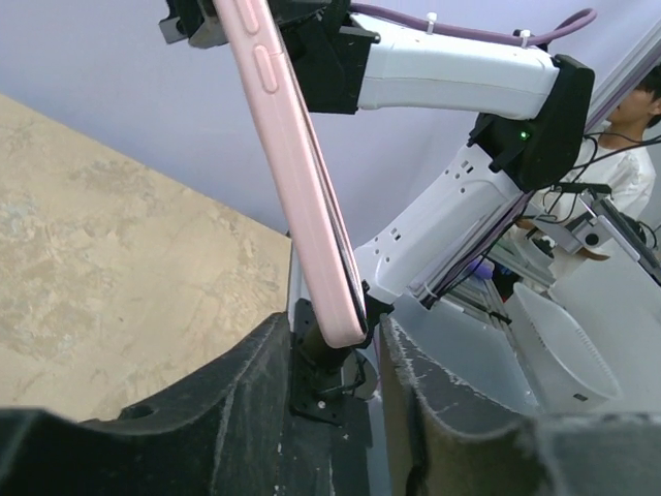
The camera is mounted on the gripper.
I need to know: is pixel (545, 349) nearer the camera than pixel (70, 164) is? (yes/no) No
Compute the depth of pixel (626, 295) in camera coordinates. [inches] A rough figure will do. 100 inches
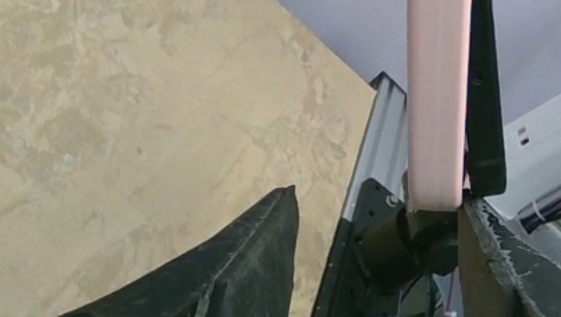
I need to know: is pixel (304, 287) nearer the camera than pixel (99, 214) is? (yes/no) No
Compute the depth of pixel (107, 138) in camera coordinates. [inches] A rough figure will do. 19 inches
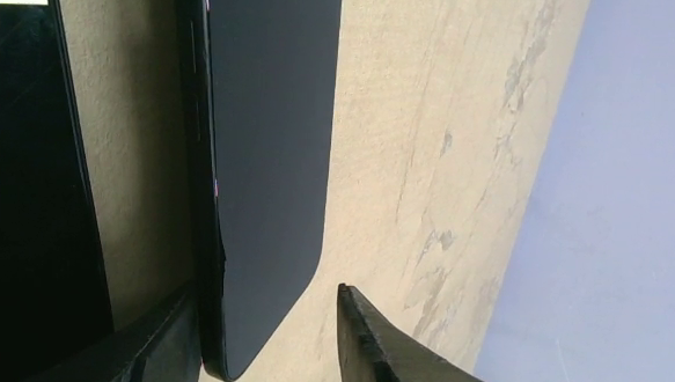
I need to know: is pixel (464, 256) nearer the camera than pixel (112, 252) is? (yes/no) No
Compute the depth of pixel (138, 219) in camera coordinates. [inches] A rough figure will do. 5 inches
